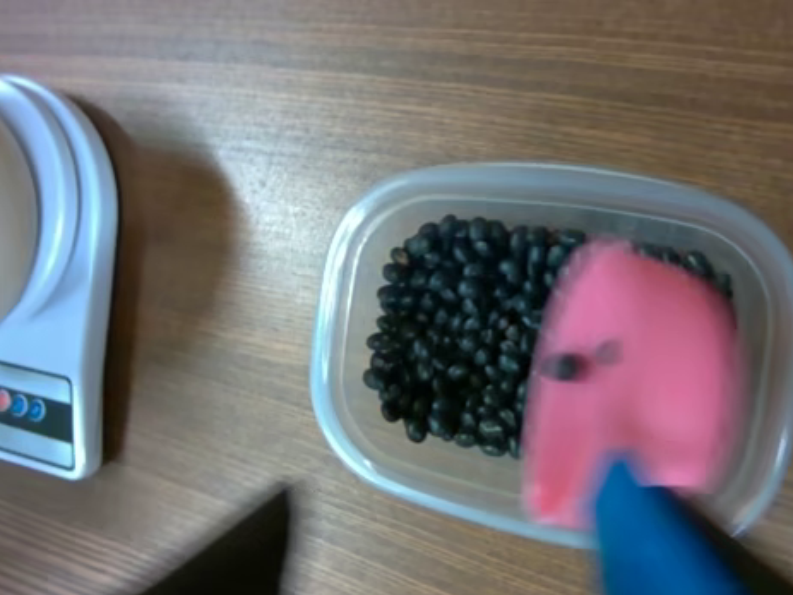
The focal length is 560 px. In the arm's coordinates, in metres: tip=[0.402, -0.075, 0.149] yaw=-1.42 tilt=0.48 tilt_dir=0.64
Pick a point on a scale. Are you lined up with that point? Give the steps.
Scale: at (19, 379)
Where the gripper would land: (565, 382)
Offset right in the picture ≈ -0.306 m
Offset up in the picture ≈ -0.011 m
Picture right, in the arm's axes = (cos(yaw), sin(yaw)) = (cos(-1.42), sin(-1.42)) = (0.150, -0.989)
Picture up, in the arm's axes = (-sin(yaw), cos(yaw)) = (0.989, 0.150)
Move = offset right × picture right + offset up × picture up = -0.306 × (0.150, -0.989) + (-0.011) × (0.989, 0.150) = (-0.057, 0.301) m
Goal = tip + move = (0.402, -0.075) + (-0.057, 0.301) = (0.345, 0.226) m
Length of the move = √((-0.057)² + 0.301²) = 0.306 m
Lined up (within 0.02 m)? 0.306 ≥ 0.02, so no
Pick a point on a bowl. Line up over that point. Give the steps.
Bowl: at (607, 203)
Where the gripper would land: (565, 382)
Offset right in the picture ≈ 0.019 m
Offset up in the picture ≈ 0.068 m
Picture right, in the arm's axes = (cos(yaw), sin(yaw)) = (cos(-1.42), sin(-1.42)) = (0.150, -0.989)
Picture up, in the arm's axes = (-sin(yaw), cos(yaw)) = (0.989, 0.150)
Move = offset right × picture right + offset up × picture up = 0.019 × (0.150, -0.989) + 0.068 × (0.989, 0.150) = (0.070, -0.009) m
Goal = tip + move = (0.402, -0.075) + (0.070, -0.009) = (0.472, -0.084) m
Length of the move = √(0.070² + (-0.009)²) = 0.071 m
Lined up already (within 0.02 m)? 0.071 ≥ 0.02, so no
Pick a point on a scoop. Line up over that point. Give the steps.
Scoop: at (663, 378)
Where the gripper would land: (565, 382)
Offset right in the picture ≈ 0.035 m
Offset up in the picture ≈ 0.014 m
Picture right, in the arm's axes = (cos(yaw), sin(yaw)) = (cos(-1.42), sin(-1.42)) = (0.150, -0.989)
Picture up, in the arm's axes = (-sin(yaw), cos(yaw)) = (0.989, 0.150)
Move = offset right × picture right + offset up × picture up = 0.035 × (0.150, -0.989) + 0.014 × (0.989, 0.150) = (0.019, -0.033) m
Goal = tip + move = (0.402, -0.075) + (0.019, -0.033) = (0.421, -0.108) m
Length of the move = √(0.019² + (-0.033)²) = 0.038 m
Lined up already (within 0.02 m)? 0.038 ≥ 0.02, so no
